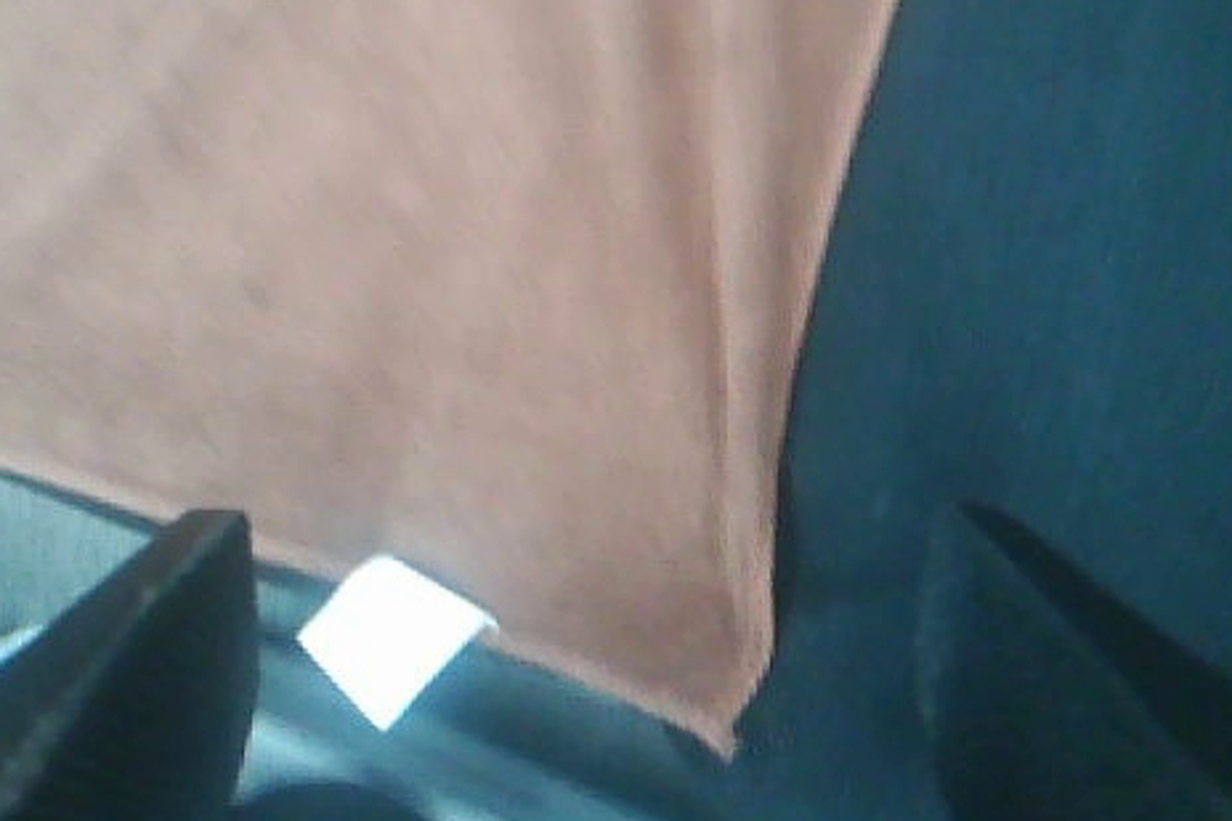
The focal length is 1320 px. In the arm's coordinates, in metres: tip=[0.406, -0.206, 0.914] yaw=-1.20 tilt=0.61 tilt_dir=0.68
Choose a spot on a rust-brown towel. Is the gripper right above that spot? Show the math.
Rust-brown towel: pixel (298, 94)
Spot straight below the gripper: (732, 572)
Error right in the image ≈ -0.102 m
Error up in the image ≈ 0.111 m
Image right, in the arm's axes = (cos(yaw), sin(yaw)) = (cos(-1.20), sin(-1.20)) = (0.362, -0.932)
Image up, in the arm's axes = (-sin(yaw), cos(yaw)) = (0.932, 0.362)
Move = error right × image right + error up × image up = -0.102 × (0.362, -0.932) + 0.111 × (0.932, 0.362) = (0.067, 0.135) m
New position = tip + move = (0.406, -0.206) + (0.067, 0.135) = (0.473, -0.071) m
Length of the move = √(0.067² + 0.135²) = 0.151 m
Lined up (within 0.02 m)? 0.151 ≥ 0.02, so no
